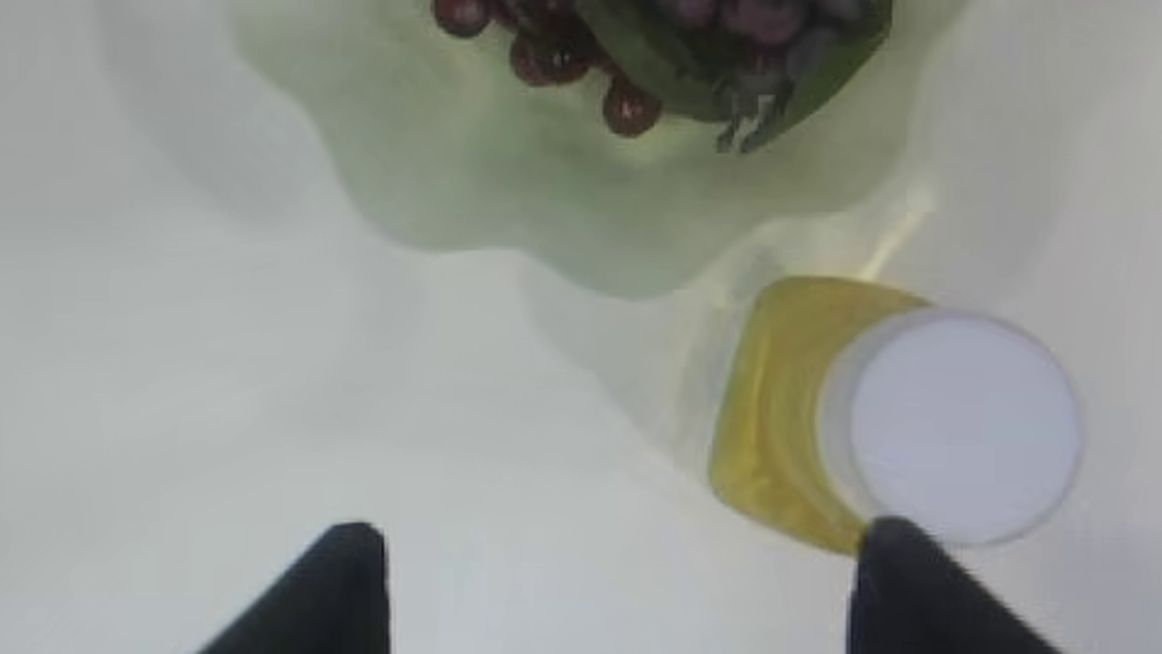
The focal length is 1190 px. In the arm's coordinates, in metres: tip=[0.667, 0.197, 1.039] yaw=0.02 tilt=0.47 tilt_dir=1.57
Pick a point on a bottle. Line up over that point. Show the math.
Bottle: pixel (873, 402)
Where the gripper would land: (596, 465)
Gap right in the picture ≈ 0.041 m
Gap up in the picture ≈ 0.021 m
Picture right, in the arm's axes = (cos(yaw), sin(yaw)) = (cos(0.02), sin(0.02)) = (1.000, 0.020)
Picture up, in the arm's axes = (-sin(yaw), cos(yaw)) = (-0.020, 1.000)
Move = gap right * picture right + gap up * picture up = 0.041 * (1.000, 0.020) + 0.021 * (-0.020, 1.000) = (0.041, 0.022) m
New position = tip + move = (0.667, 0.197) + (0.041, 0.022) = (0.708, 0.219) m
Length of the move = sqrt(0.041^2 + 0.022^2) = 0.047 m
Lined up already (within 0.02 m)? 0.047 >= 0.02, so no
